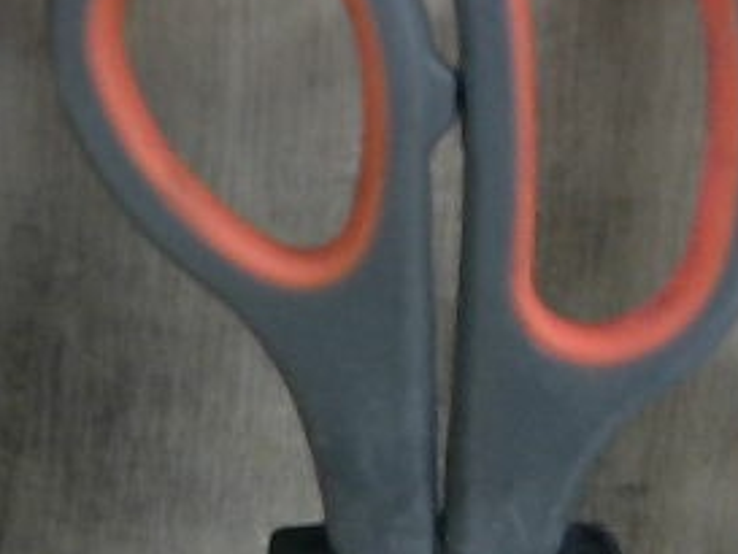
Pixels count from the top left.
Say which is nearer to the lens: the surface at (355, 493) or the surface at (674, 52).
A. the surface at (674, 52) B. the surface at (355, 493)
B
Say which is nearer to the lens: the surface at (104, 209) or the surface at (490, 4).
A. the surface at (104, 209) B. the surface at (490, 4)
B
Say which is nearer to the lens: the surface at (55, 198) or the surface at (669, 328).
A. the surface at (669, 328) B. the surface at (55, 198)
A
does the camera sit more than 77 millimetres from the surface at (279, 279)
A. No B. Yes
B
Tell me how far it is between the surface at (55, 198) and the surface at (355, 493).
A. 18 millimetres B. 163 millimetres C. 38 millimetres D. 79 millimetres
D
